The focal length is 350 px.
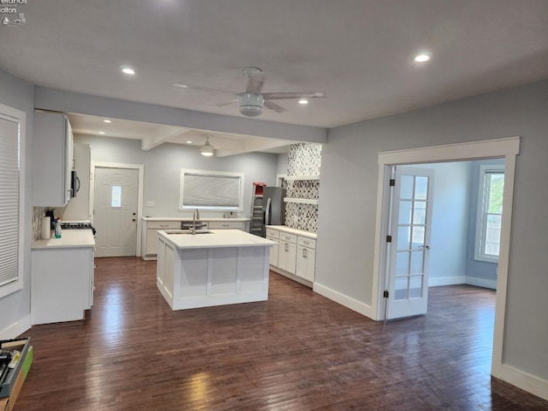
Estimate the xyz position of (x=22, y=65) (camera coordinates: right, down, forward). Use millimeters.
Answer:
(-2132, -1190, 2959)

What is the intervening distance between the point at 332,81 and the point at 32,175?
321cm

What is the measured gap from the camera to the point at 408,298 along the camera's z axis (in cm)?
459

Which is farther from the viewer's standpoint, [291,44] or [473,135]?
[473,135]

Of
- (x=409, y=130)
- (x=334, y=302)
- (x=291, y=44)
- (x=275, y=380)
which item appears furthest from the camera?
(x=334, y=302)

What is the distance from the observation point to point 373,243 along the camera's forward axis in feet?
14.7

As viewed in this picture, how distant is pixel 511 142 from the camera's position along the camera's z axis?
119 inches

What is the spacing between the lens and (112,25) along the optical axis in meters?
2.13

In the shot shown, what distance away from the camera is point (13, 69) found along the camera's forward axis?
10.1ft

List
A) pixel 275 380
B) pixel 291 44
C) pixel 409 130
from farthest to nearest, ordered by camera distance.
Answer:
pixel 409 130
pixel 275 380
pixel 291 44

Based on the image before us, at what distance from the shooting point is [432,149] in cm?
374

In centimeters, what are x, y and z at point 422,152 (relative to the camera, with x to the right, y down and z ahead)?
(163, -58, 384)

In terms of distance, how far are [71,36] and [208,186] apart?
239 inches

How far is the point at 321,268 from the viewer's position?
547 cm

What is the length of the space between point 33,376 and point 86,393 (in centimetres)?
57

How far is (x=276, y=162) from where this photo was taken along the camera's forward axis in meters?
8.96

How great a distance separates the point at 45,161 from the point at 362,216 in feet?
12.4

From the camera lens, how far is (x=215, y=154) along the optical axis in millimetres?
8281

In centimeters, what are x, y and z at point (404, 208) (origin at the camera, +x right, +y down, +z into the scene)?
(166, 4, 448)

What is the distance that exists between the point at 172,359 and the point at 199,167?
18.4ft

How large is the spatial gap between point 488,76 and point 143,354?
12.4 ft

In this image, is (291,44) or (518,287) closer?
(291,44)

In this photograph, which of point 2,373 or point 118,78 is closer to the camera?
point 2,373
